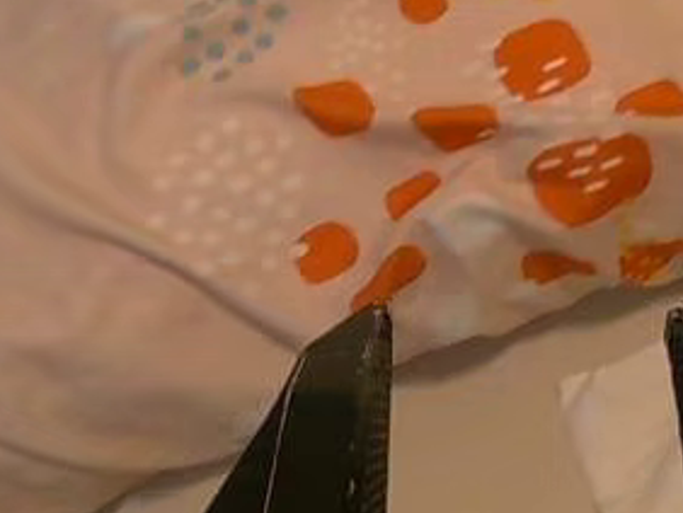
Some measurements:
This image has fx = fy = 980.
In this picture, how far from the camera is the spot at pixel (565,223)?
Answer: Depth: 359 millimetres.
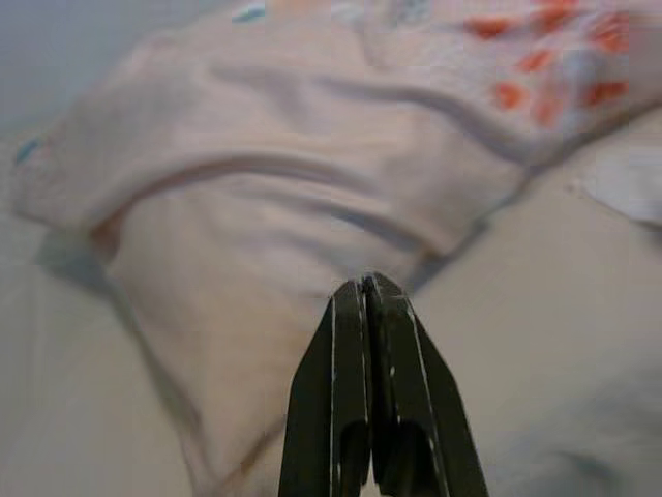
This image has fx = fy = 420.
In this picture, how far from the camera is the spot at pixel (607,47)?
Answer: Depth: 316 millimetres.
